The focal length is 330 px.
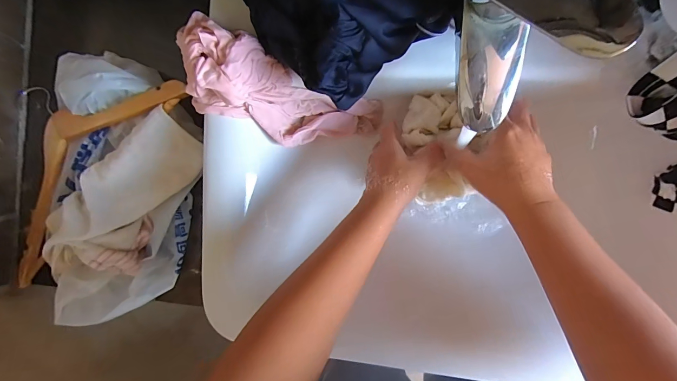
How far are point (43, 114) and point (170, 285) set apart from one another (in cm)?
34.2

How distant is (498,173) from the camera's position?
1.001 feet

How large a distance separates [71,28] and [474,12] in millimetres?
603

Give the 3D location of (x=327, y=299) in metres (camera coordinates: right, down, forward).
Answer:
(-0.009, 0.093, 0.286)

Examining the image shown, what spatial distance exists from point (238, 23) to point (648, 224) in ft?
1.675

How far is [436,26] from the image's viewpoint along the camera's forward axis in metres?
0.295

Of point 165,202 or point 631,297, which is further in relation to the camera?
point 165,202

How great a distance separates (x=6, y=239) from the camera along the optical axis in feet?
1.702

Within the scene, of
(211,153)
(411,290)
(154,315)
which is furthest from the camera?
(154,315)

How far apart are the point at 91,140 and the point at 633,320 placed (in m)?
0.627

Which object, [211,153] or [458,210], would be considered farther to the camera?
[458,210]

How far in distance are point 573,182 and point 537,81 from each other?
19.2cm

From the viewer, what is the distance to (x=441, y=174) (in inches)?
15.29

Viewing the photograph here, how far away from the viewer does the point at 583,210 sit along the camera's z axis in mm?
448

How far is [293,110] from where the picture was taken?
15.55 inches

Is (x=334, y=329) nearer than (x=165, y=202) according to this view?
Yes

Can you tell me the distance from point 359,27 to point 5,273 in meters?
0.659

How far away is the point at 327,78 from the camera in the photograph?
0.286 meters

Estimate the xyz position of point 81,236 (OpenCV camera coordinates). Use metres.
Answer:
(-0.330, 0.059, 0.428)

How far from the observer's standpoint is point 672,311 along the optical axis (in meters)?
0.364

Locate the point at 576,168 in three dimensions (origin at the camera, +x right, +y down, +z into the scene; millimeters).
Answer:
(320, -29, 446)

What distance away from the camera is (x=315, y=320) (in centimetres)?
27.6

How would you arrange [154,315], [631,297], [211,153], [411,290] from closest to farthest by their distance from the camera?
[631,297] < [211,153] < [411,290] < [154,315]
